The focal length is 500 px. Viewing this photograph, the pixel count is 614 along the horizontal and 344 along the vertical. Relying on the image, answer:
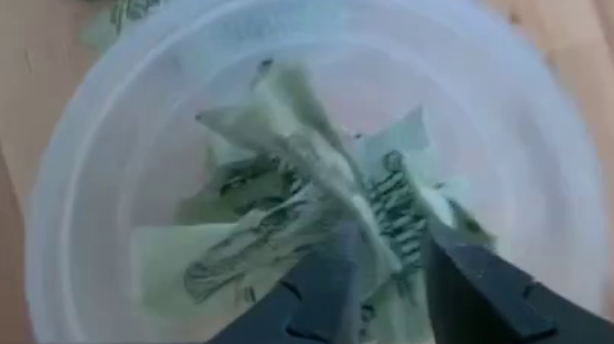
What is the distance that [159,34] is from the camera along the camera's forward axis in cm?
16.2

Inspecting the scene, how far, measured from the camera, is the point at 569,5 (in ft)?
0.598

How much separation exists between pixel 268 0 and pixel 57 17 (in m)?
0.074

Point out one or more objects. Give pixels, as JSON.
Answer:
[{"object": "clear cup", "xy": [83, 183]}]

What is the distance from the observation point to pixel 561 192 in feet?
0.569

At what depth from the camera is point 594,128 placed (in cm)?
18.1

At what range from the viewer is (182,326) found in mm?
156

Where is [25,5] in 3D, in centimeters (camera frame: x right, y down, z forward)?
(-9.6, -5.7, 17.6)

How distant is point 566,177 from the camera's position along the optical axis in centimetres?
17.4

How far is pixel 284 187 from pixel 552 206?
0.100 meters

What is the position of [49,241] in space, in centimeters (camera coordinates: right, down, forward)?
(-8.0, 2.1, 16.3)

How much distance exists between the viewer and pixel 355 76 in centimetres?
17.4

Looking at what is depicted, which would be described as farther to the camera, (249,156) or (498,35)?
(498,35)

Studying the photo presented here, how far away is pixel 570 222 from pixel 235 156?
0.398 feet

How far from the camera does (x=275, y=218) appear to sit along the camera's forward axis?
0.456 ft

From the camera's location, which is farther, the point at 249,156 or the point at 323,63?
the point at 323,63
